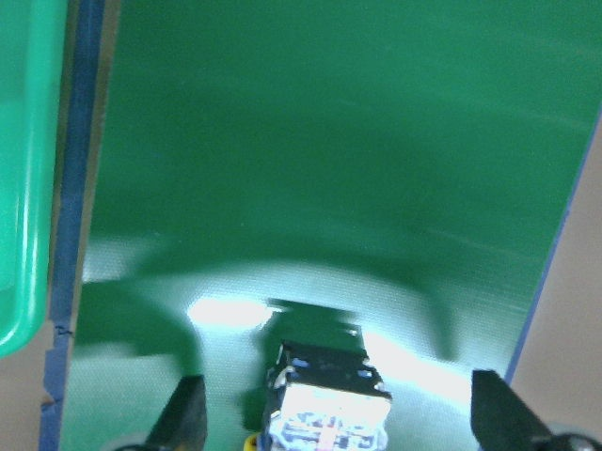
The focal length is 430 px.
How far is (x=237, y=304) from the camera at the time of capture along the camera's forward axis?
14.3 centimetres

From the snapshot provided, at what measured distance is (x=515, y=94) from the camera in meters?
0.138

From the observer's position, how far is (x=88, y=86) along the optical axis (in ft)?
0.601

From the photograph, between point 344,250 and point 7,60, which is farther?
point 7,60

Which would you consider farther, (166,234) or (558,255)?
(558,255)

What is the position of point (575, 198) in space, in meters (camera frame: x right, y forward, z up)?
(0.142, 0.229, 0.013)

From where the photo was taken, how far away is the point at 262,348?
148 millimetres

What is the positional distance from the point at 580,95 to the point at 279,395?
0.446 ft

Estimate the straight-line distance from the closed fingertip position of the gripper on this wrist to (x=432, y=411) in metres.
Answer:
0.037

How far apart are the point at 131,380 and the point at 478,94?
0.146 meters

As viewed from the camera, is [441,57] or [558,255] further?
[558,255]

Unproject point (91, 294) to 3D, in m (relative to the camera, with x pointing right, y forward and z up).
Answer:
(-0.067, 0.136, -0.023)

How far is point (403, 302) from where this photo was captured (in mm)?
150

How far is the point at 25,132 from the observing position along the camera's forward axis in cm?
16.1

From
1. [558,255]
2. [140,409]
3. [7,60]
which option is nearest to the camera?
[140,409]

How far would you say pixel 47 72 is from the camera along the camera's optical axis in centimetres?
15.5

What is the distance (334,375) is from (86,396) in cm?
8.3

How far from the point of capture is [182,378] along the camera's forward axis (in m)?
0.141

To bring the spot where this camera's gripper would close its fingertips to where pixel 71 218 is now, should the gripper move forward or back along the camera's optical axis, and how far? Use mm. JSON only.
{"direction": "forward", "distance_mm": 34}

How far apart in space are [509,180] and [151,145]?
0.114m

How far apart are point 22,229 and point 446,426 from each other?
0.179 meters

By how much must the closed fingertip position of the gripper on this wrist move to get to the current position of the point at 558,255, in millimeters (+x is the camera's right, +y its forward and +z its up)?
(126, 76, 42)

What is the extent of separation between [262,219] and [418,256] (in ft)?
0.176

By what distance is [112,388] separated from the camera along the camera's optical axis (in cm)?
14.5

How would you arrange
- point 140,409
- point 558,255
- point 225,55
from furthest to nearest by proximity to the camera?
point 558,255, point 140,409, point 225,55

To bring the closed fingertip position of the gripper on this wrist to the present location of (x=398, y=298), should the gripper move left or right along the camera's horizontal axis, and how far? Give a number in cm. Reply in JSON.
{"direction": "right", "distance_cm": 2.1}

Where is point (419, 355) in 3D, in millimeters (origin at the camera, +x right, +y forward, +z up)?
(40, 155, -47)
